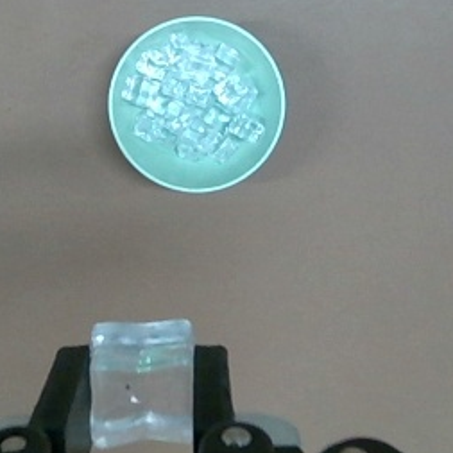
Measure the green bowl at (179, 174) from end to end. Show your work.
Actual size ≈ 13.5 cm
Endpoints: (134, 166), (258, 42)
Size in the image = √((258 - 134)² + (166 - 42)²) = 175 px
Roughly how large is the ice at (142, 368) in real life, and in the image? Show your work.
Actual size ≈ 2.3 cm
Endpoints: (141, 322), (144, 438)
Size in the image = √((144 - 141)² + (438 - 322)²) = 116 px
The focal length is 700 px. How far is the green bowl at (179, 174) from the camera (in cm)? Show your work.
Depth = focal length × actual size / size in the image = 700 × 13.5 / 175 = 54.0 cm
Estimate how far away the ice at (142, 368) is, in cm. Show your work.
Depth = focal length × actual size / size in the image = 700 × 2.3 / 116 = 13.9 cm
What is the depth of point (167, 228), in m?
0.60
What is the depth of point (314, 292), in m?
0.60
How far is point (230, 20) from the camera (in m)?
0.57
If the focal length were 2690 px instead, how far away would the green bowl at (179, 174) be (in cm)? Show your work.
Depth = focal length × actual size / size in the image = 2690 × 13.5 / 175 = 207.5 cm
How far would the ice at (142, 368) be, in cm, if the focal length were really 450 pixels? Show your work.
Depth = focal length × actual size / size in the image = 450 × 2.3 / 116 = 8.9 cm
